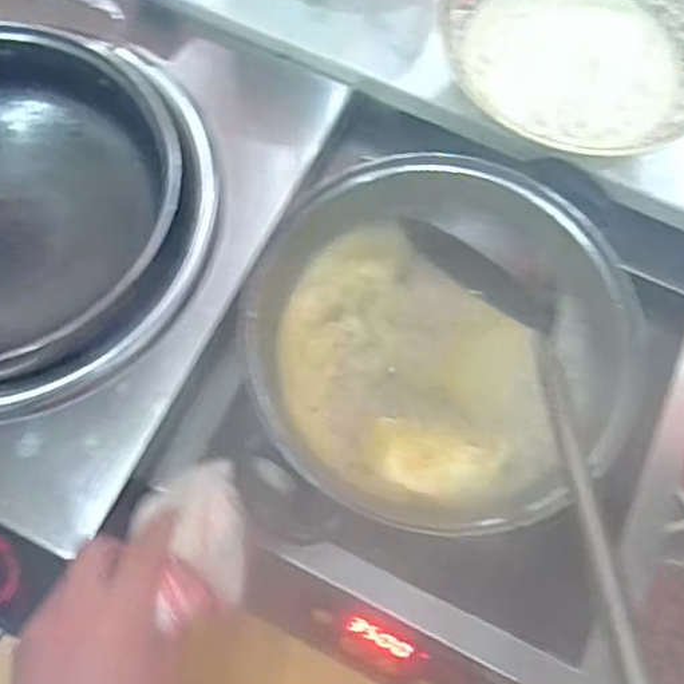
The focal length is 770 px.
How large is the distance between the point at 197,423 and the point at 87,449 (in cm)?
8.2

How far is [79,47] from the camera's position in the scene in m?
0.58

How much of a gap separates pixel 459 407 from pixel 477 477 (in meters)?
0.05

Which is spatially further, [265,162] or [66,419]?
[265,162]

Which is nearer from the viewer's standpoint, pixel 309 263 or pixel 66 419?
pixel 66 419

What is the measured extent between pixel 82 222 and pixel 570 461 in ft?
1.41

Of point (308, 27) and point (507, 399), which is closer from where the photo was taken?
point (507, 399)

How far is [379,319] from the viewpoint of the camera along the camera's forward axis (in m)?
0.60

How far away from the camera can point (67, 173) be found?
0.64 meters

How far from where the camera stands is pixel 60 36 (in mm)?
571

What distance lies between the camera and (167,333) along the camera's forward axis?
56.4cm

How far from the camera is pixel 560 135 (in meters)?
0.57

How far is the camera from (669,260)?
0.65m

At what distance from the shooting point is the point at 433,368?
0.59m

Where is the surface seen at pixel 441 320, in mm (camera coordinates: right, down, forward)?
(76, -18, 600)

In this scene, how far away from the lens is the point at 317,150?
2.066 ft

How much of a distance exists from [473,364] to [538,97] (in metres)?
0.21

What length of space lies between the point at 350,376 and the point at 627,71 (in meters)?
0.31

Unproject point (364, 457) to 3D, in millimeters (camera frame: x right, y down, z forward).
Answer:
(16, 82, 566)

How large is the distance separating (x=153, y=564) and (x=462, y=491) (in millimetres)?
222

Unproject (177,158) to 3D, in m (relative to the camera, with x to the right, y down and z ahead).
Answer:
(-0.121, -0.135, 0.551)
